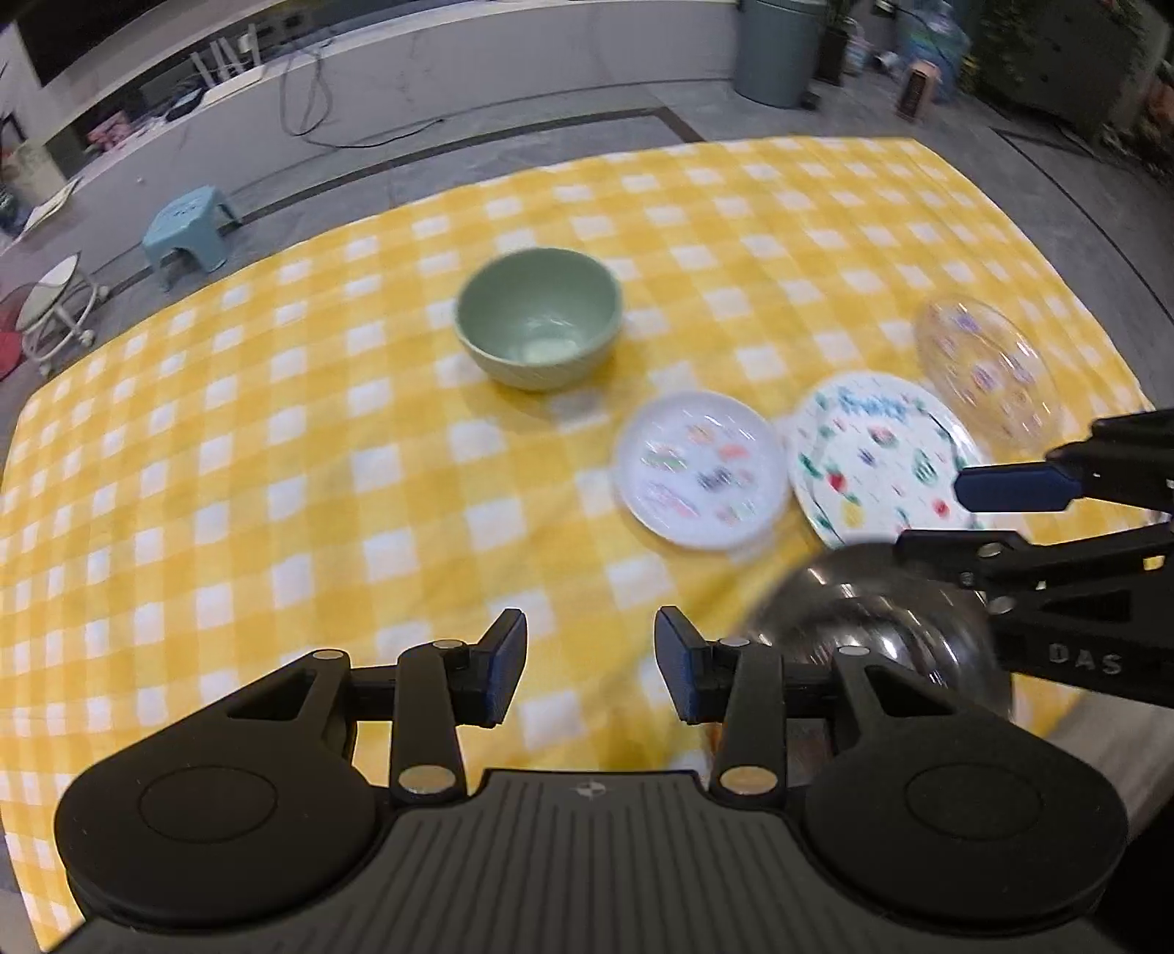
- Camera directions only: what left/right, up/down and forward/back move takes the small white plate at <701, 470> to the green bowl at <539, 335>?
- Left: 97 millimetres, up: 90 millimetres, forward: 35 millimetres.
- Is the green bowl at <539, 335> narrow enough for gripper fingers that max out at 40 millimetres?
- Nope.
- Considering only width, is the small white plate at <701, 470> narrow enough to pass between fingers opened to 40 millimetres?
- Nope.
